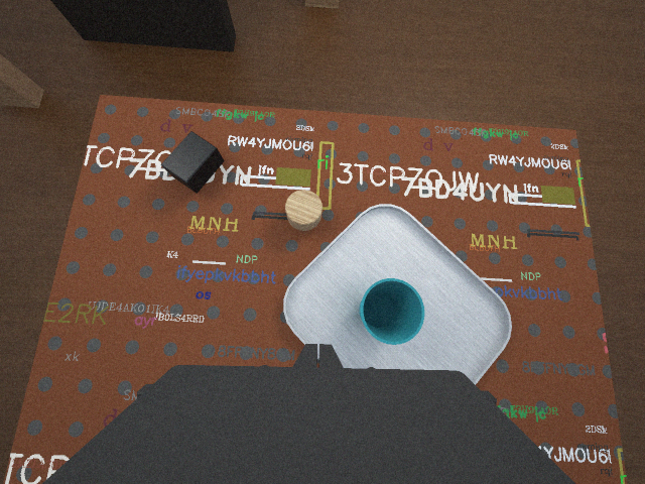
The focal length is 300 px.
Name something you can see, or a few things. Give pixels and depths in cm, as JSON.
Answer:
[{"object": "cylinder", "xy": [303, 210], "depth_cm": 39.6}, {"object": "block", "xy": [194, 161], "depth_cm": 39.7}, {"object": "tray", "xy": [415, 258], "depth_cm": 41.9}, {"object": "cup", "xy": [392, 311], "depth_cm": 39.8}]

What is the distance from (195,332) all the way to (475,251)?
39.6 cm

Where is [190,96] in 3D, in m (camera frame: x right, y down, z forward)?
(-0.603, -0.668, 1.384)

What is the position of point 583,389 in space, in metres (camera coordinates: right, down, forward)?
(0.339, 0.192, 0.393)

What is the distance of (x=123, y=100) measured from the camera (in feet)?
1.497

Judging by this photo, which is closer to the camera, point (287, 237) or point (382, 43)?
point (287, 237)

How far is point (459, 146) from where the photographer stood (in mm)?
463

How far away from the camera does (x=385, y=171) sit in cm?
44.9

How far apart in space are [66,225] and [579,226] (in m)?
1.629

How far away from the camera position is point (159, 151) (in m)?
0.441

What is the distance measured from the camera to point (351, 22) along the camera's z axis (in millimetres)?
1511

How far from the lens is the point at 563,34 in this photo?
1.550 m

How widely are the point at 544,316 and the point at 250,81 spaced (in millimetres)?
1465

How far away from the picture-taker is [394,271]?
413 mm

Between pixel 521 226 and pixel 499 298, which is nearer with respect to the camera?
pixel 499 298

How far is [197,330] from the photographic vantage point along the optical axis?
0.389m

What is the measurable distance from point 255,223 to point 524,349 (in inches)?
15.77

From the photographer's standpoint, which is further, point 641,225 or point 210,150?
point 641,225
